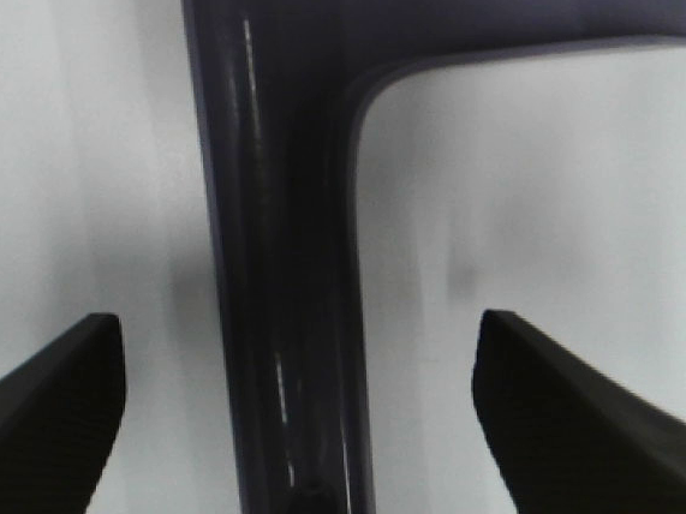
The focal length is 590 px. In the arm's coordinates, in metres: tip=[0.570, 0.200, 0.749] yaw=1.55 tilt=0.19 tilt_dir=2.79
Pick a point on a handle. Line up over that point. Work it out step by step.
Handle: pixel (278, 237)
Going straight down, the gripper lands at: (292, 320)
Offset right in the image ≈ -0.003 m
Offset up in the image ≈ 0.020 m
Image right, in the arm's axes = (cos(yaw), sin(yaw)) = (cos(1.55), sin(1.55)) = (0.021, 1.000)
Image up, in the arm's axes = (-sin(yaw), cos(yaw)) = (-1.000, 0.021)
Move = offset right · image right + offset up · image up = -0.003 · (0.021, 1.000) + 0.020 · (-1.000, 0.021) = (-0.020, -0.003) m
New position = tip + move = (0.570, 0.200) + (-0.020, -0.003) = (0.550, 0.197) m
Distance to move = √((-0.020)² + (-0.003)²) = 0.02022 m
Lined up before the move (within 0.02 m)? 0.02022 ≥ 0.02, so no
